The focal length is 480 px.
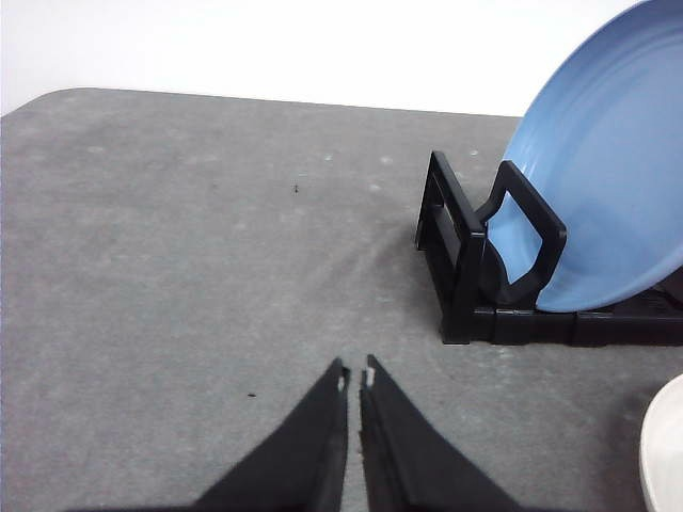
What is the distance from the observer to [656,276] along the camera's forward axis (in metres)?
0.235

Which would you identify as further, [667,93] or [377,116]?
[377,116]

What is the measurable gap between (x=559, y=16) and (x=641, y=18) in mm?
383

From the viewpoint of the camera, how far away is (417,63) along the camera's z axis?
658mm

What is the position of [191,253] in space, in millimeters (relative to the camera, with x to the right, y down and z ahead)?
(-121, -1, 360)

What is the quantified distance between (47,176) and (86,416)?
298 millimetres

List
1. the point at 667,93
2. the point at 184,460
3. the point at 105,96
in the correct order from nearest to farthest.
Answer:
the point at 184,460 → the point at 667,93 → the point at 105,96

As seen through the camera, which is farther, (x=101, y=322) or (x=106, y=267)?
(x=106, y=267)

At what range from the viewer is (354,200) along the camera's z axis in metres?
0.451

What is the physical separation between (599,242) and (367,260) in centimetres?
15.7

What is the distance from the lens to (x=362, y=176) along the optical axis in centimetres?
49.7

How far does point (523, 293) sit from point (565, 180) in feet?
0.357

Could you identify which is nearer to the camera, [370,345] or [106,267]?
[370,345]

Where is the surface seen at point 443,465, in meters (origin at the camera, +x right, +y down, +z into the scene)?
(0.014, 0.033, 0.077)

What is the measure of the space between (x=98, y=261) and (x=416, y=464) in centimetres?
32.8

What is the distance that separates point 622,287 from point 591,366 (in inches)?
2.63

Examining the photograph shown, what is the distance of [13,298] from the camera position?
306 millimetres

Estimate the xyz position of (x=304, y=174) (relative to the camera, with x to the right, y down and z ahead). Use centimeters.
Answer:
(-5.1, -8.2, 49.1)

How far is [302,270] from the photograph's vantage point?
35.2cm

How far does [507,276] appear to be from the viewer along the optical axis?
0.322 metres

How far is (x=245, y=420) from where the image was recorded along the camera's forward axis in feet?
0.795

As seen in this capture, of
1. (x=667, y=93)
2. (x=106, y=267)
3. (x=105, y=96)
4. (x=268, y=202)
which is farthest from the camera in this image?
(x=105, y=96)

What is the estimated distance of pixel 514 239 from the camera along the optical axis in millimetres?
351
